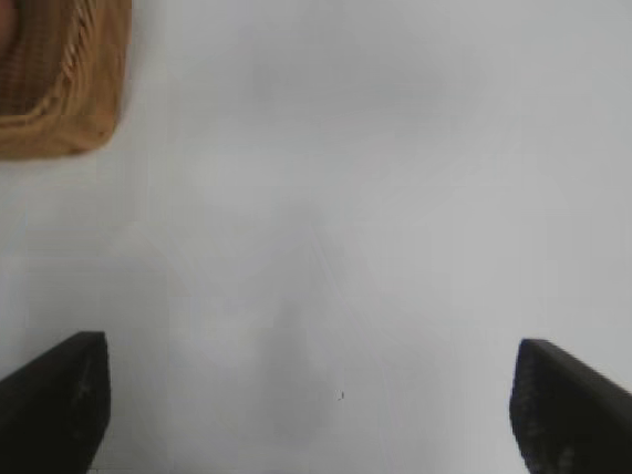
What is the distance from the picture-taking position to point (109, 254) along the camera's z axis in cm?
32.1

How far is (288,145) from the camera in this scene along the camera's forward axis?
334 millimetres

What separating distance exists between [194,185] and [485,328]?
7.09 inches

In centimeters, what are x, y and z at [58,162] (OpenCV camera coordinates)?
(-15.4, -4.5, 33.9)

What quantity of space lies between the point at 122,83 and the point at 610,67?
291mm

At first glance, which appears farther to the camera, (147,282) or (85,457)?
(147,282)

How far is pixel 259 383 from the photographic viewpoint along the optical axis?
0.968 ft

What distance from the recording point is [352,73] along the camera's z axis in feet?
1.128

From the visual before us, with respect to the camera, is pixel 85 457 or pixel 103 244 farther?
pixel 103 244

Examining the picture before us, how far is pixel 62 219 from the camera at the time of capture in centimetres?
32.9

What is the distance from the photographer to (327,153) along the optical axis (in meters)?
0.331

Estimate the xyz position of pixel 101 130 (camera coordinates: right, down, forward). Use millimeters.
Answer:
(-123, -61, 325)

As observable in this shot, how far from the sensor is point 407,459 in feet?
0.918

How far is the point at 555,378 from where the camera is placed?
10.5cm

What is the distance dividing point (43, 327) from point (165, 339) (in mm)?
68

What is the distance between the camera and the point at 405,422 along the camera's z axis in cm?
28.5

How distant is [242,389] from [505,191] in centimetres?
17.9

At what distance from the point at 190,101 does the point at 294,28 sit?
0.080 metres

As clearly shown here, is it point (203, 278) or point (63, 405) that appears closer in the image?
point (63, 405)

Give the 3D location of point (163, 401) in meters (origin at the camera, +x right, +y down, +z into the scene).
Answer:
(-0.079, 0.085, 0.295)

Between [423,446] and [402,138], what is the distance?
0.167 m
